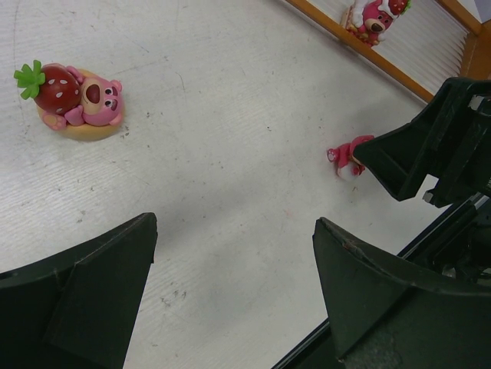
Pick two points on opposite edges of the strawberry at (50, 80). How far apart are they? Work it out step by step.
True span ≈ 3.1 cm
Edges: (37, 104), (60, 64)
Apparent span = √((60 − 37)² + (104 − 64)²) = 46 px
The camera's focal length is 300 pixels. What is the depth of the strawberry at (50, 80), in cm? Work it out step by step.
Depth = focal length × true span ÷ apparent span = 300 × 3.1 ÷ 46 = 20.2 cm
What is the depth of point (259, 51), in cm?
32.4
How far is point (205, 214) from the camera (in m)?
0.283
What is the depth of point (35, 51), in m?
0.236
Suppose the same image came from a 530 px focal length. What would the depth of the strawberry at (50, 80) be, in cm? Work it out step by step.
Depth = focal length × true span ÷ apparent span = 530 × 3.1 ÷ 46 = 35.7 cm
